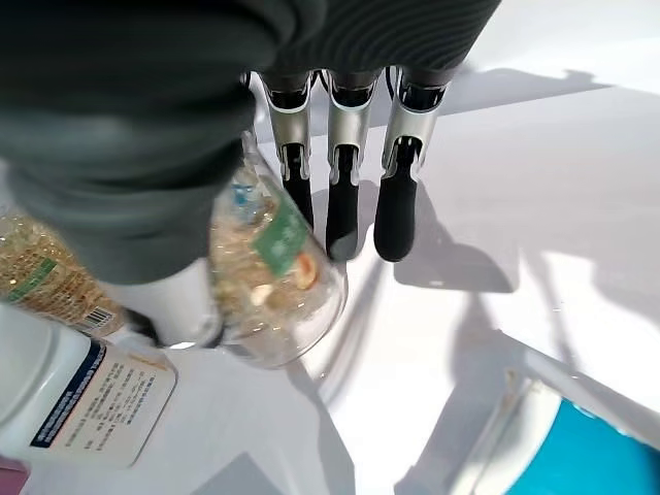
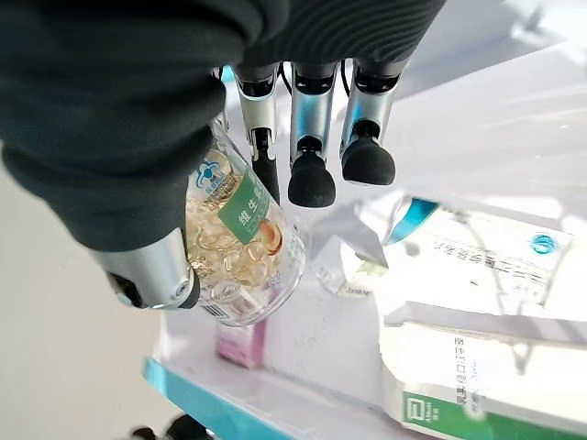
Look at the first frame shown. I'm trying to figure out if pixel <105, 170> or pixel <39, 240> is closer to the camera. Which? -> Pixel <105, 170>
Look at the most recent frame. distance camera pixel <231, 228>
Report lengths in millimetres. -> 96mm
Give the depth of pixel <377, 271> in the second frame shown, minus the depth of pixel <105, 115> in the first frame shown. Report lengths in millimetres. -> 225mm
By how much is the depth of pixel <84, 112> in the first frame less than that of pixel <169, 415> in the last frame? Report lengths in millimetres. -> 606mm
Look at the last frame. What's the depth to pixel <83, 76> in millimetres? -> 38mm
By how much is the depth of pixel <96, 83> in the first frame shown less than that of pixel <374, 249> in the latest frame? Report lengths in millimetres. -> 240mm
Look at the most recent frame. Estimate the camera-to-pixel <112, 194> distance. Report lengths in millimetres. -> 49mm
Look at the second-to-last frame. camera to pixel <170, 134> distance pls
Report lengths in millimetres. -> 47mm
